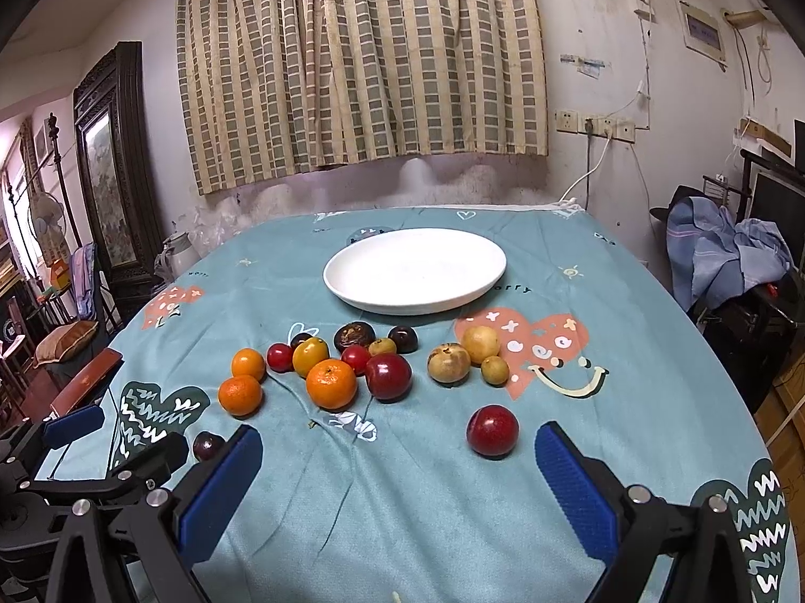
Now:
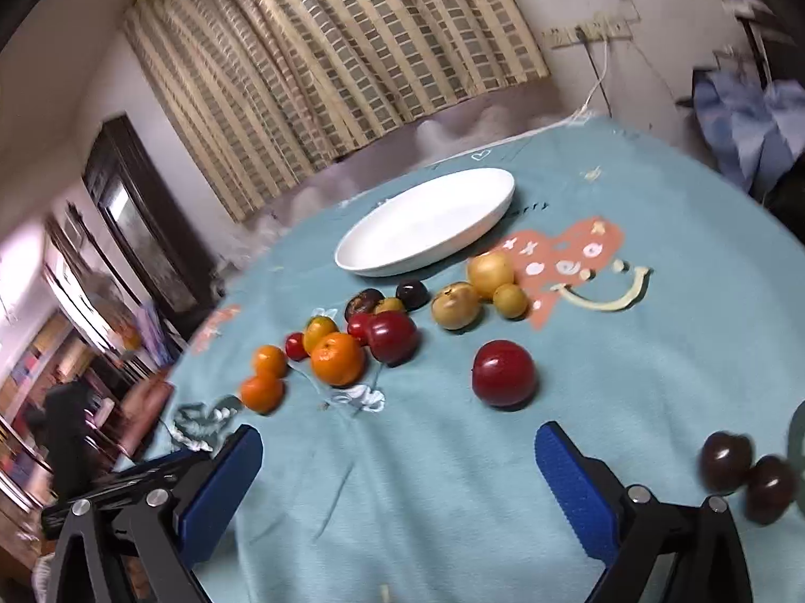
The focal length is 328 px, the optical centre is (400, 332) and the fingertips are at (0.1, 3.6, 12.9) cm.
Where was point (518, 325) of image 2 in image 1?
[497, 391]
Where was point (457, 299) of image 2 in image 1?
[456, 359]
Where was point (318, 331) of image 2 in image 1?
[313, 351]
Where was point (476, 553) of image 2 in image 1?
[470, 565]
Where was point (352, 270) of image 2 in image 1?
[342, 296]
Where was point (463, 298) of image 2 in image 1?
[461, 360]
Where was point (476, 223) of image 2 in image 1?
[472, 292]
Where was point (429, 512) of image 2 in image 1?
[429, 533]
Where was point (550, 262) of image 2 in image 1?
[528, 343]
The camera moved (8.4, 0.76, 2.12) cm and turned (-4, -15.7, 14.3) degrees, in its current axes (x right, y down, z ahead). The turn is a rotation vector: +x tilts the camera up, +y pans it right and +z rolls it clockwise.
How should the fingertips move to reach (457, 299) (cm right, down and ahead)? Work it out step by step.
In image 1: (456, 359)
Lens distortion: small
With the camera's turn undone = (456, 359) rotated by (4, 15.7, -14.3) degrees = (557, 310)
Disparity in x = 557 - 457 = 100 px
Pixels from centre = 557 - 400 = 157 px
Depth = (focal length · move right - pixels from centre · move ahead) / disparity = (328 · 8.4 - 157 · 2.12) / 100 = (2755.2 - 332.84) / 100 = 2422.36 / 100 = 24.2 cm
Right of the camera = (x - centre x) · depth / focal length = (457 - 400) · 24.2 / 328 = 4.2 cm
Down from the camera = (y - centre y) · depth / focal length = (299 - 332) · 24.2 / 328 = -2.4 cm
Offset = (right, down, depth) - fingertips = (4.2, -2.4, 24.2) - (0.1, 3.6, 12.9) = (4.1, -6.0, 11.3) cm
If I closed now, would that point be between the fingertips? no
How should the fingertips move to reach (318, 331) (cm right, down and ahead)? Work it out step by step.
In image 1: (313, 351)
Lens distortion: small
With the camera's turn undone = (313, 351) rotated by (4, 15.7, -14.3) degrees = (408, 337)
Disparity in x = 408 - 318 = 90 px
Pixels from centre = 408 - 400 = 8 px
Depth = (focal length · move right - pixels from centre · move ahead) / disparity = (328 · 8.4 - 8 · 2.12) / 90 = (2755.2 - 16.96) / 90 = 2738.24 / 90 = 30.4 cm
Right of the camera ≈ -7.8 cm
Down from the camera ≈ -0.2 cm
Offset = (right, down, depth) - fingertips = (-7.8, -0.2, 30.4) - (0.1, 3.6, 12.9) = (-7.9, -3.8, 17.5) cm
If I closed now, would that point be between the fingertips? no
